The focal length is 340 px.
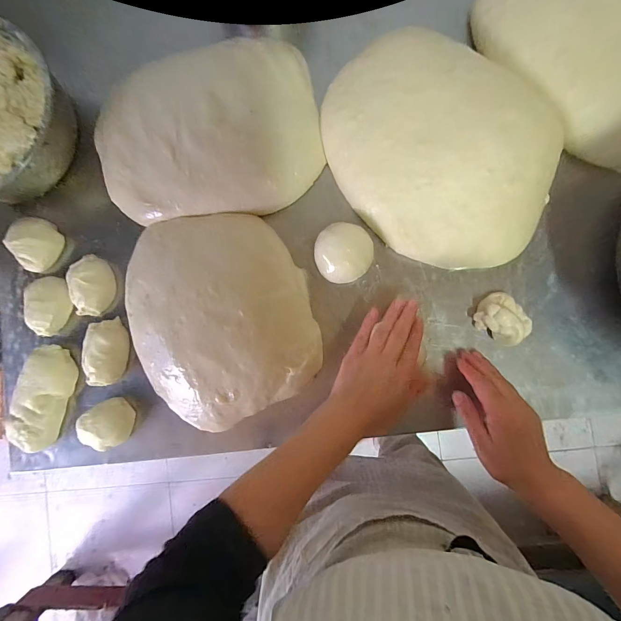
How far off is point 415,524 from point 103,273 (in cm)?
52.2

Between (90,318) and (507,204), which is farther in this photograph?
(90,318)

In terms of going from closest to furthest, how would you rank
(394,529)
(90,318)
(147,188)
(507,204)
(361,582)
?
(361,582) → (394,529) → (507,204) → (147,188) → (90,318)

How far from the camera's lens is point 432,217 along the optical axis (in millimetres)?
430

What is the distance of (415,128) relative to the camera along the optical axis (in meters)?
0.417

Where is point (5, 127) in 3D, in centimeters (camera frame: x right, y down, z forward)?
(-38.6, -23.1, 43.4)

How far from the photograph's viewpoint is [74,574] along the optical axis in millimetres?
1363

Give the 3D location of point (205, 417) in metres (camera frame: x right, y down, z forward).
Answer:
(-0.139, 0.142, 0.455)

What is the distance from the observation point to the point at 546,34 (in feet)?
1.370

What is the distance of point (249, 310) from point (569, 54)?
0.501m

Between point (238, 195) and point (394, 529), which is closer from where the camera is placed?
point (394, 529)

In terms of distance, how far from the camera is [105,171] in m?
0.496

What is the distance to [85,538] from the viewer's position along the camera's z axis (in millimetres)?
1382

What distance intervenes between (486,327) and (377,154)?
0.262m

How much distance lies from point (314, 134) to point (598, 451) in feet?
4.742

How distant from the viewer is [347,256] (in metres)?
0.445

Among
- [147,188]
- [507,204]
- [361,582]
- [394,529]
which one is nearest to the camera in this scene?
[361,582]

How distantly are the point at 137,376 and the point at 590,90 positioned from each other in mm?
710

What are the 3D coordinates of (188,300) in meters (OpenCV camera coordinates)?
(-0.154, -0.012, 0.432)

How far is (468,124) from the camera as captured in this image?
40.7 centimetres

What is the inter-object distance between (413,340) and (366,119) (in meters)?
0.281

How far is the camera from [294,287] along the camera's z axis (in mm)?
462

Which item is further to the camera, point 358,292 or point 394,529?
point 358,292
